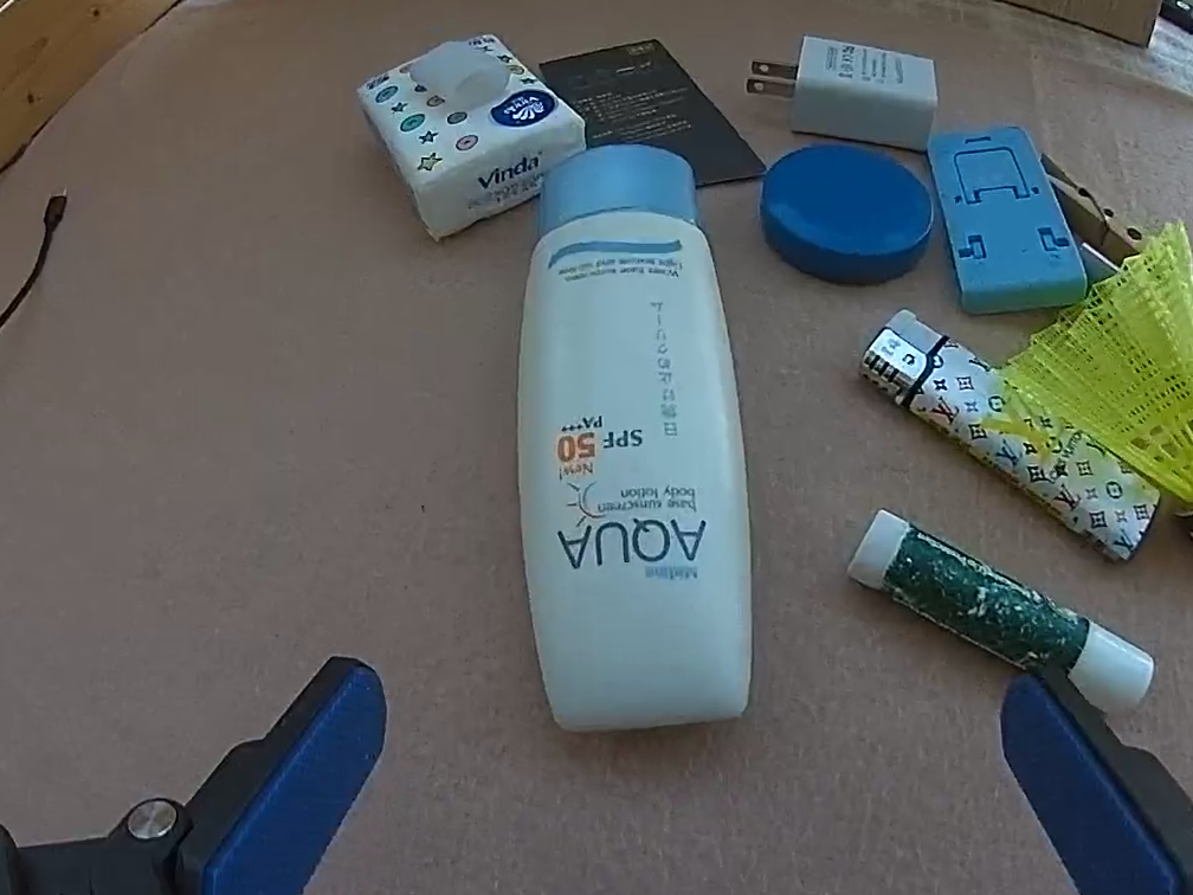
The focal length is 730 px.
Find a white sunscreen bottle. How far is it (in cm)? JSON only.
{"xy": [630, 459], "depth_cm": 13.9}
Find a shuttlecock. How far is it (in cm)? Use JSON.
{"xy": [1130, 364], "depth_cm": 14.6}
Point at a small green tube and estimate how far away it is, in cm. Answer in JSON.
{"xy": [900, 561], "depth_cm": 14.0}
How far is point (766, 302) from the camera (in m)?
0.191
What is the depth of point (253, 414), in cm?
17.7
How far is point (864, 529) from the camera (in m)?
0.159
